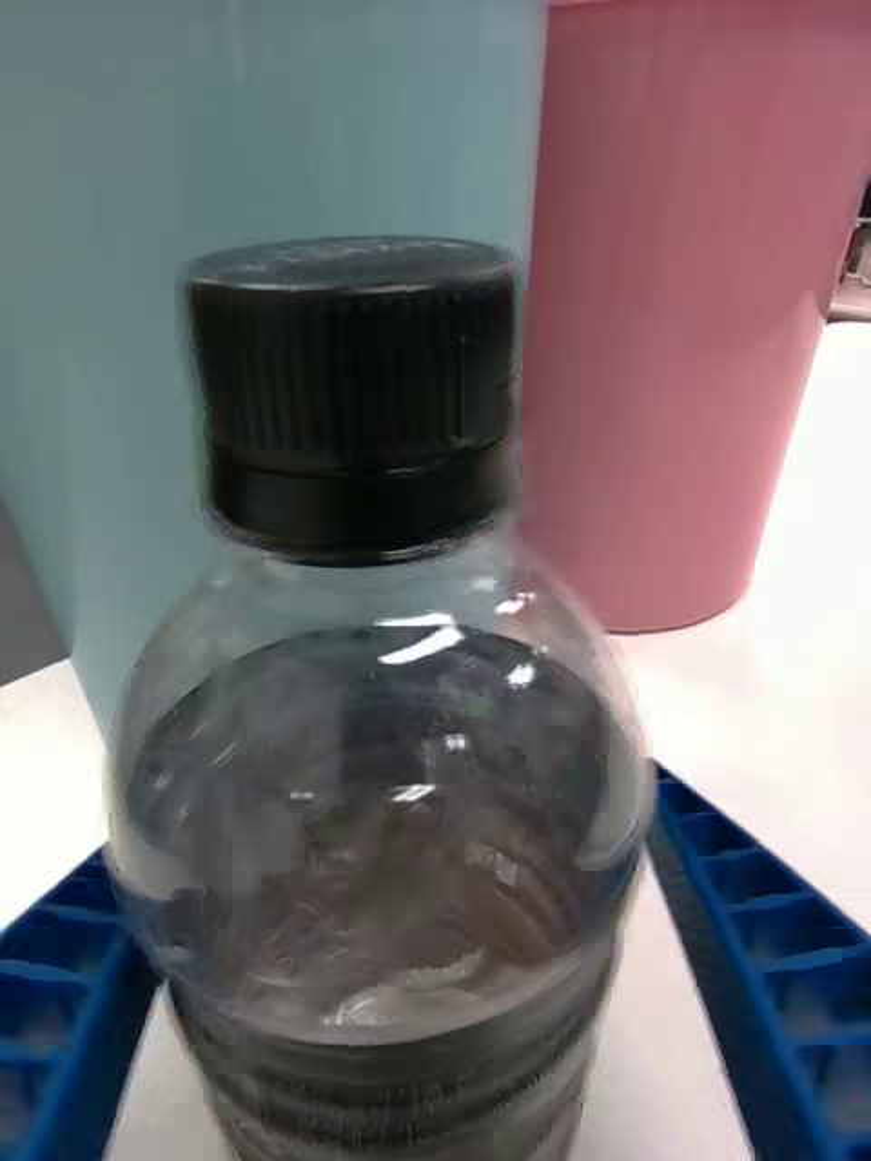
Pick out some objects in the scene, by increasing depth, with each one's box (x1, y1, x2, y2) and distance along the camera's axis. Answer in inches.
1. light blue container: [0, 0, 546, 726]; 4.4 in
2. pink plastic cup: [524, 0, 871, 631]; 8.3 in

